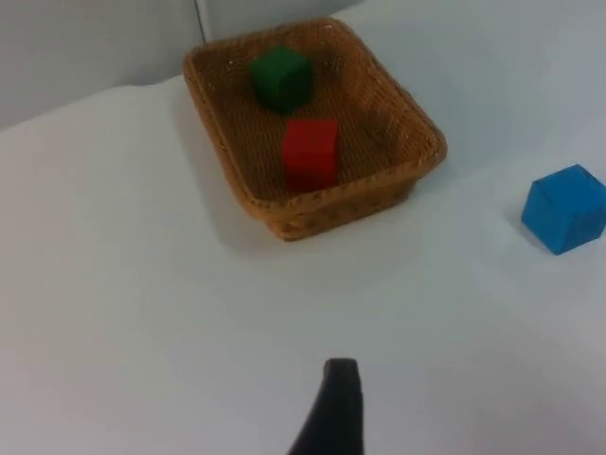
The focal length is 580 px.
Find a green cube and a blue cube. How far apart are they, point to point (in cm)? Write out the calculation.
Green cube: at (280, 78), depth ≈ 61.6 cm
Blue cube: at (566, 208), depth ≈ 48.0 cm
Gap across the image ≈ 28.0 cm
Depth gap = 61.6 − 48.0 = 13.6 cm
Straight-line distance = √(gap across the image² + depth gap²) = √(28.0² + 13.6²) = 31.1 cm
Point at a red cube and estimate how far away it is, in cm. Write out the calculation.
Position in the image: (310, 153)
Edge pixels: (282, 155), (337, 155)
Span in pixels = 337 − 282 = 55 px
True span ≈ 5.0 cm
Depth = focal length × true span / span in pixels = 580 × 5.0 / 55 = 52.7 cm
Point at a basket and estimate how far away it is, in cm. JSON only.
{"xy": [417, 123], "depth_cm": 54.3}
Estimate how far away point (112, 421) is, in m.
0.432
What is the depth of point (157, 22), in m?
0.712
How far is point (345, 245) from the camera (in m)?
0.533
